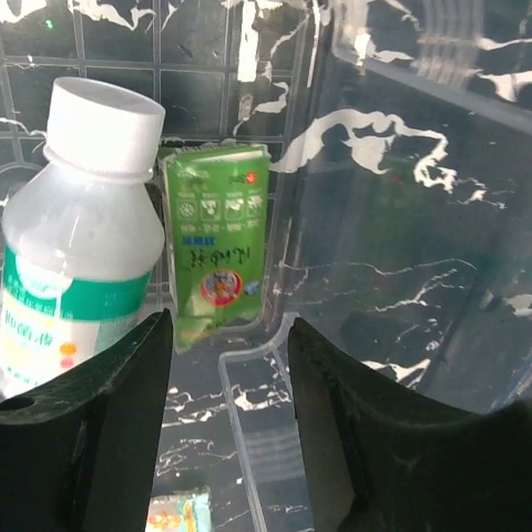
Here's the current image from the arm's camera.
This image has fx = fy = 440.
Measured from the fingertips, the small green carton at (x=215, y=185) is 2 inches away.
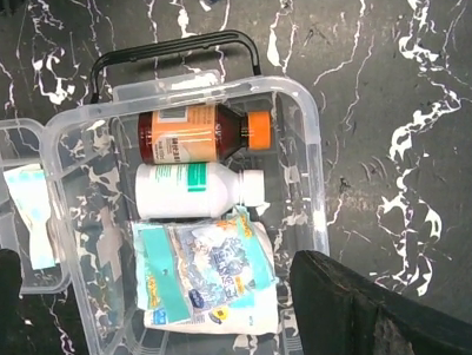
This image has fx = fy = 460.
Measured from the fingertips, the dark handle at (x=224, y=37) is 10 inches away.
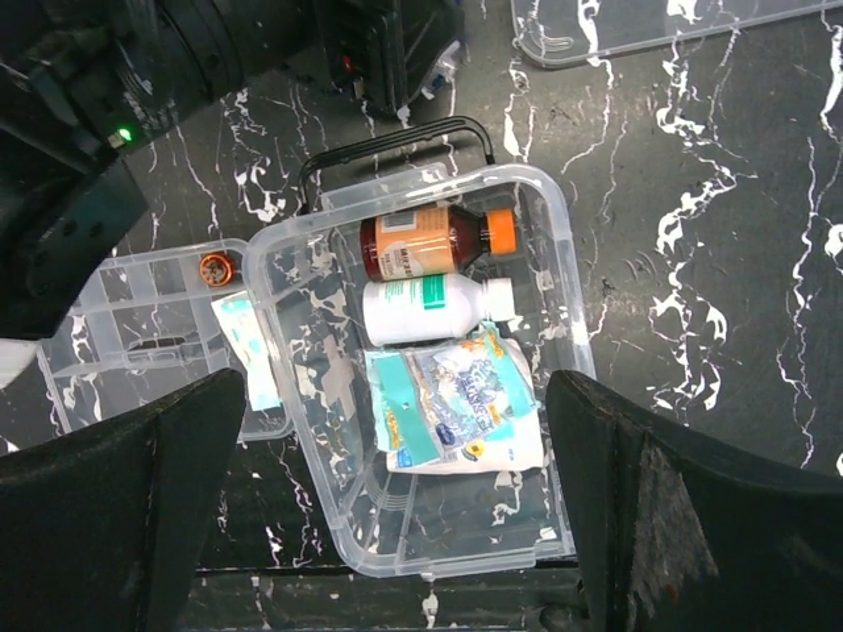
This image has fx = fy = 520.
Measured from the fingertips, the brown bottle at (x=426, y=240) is 8 inches away.
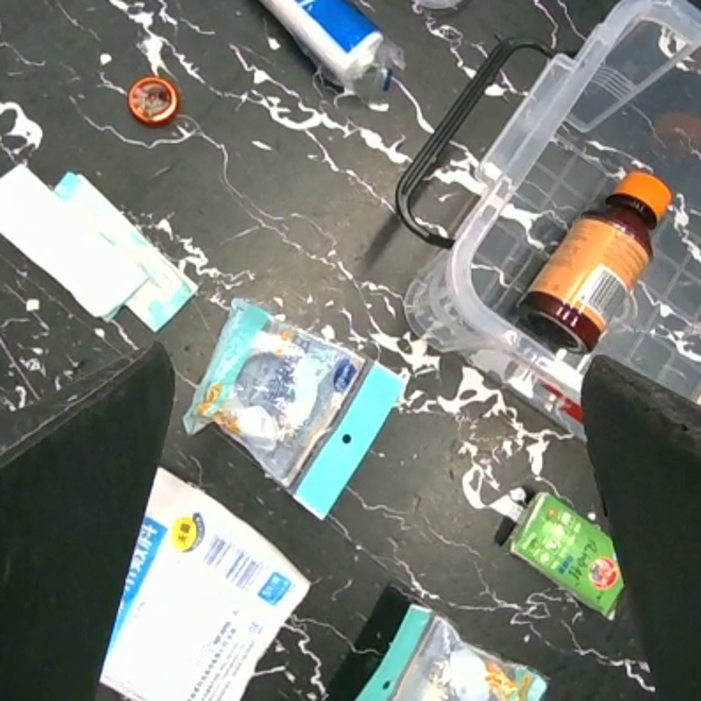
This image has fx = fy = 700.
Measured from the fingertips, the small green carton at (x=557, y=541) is 10 inches away.
